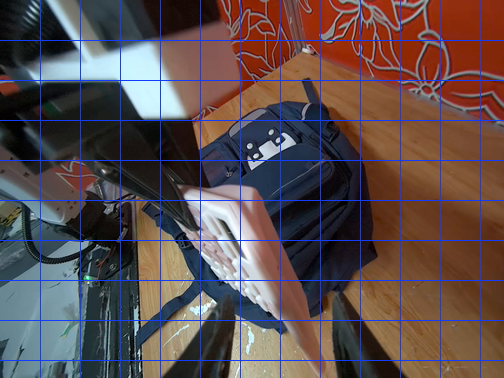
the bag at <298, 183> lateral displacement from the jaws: right by 28 mm
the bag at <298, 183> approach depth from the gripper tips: 234 mm
